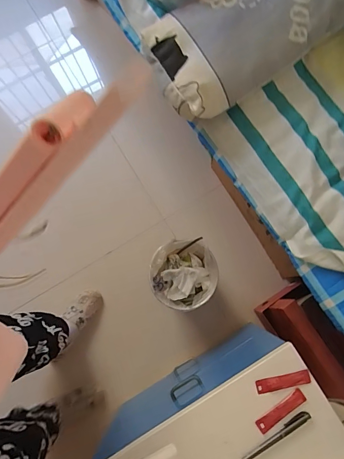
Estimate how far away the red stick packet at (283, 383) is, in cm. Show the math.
Opposite edges: (256, 389), (310, 376)
Physical size ≈ 9.9 cm
Apparent size = √((310 - 256)² + (389 - 376)²) = 56 px
Focal length ≈ 330 px
Distance = focal length · physical size / apparent size = 330 · 9.9 / 56 = 58.3 cm
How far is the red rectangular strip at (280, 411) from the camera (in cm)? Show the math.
Opposite edges: (258, 429), (303, 393)
Physical size ≈ 10.1 cm
Apparent size = √((303 - 258)² + (429 - 393)²) = 58 px
Distance = focal length · physical size / apparent size = 330 · 10.1 / 58 = 57.5 cm
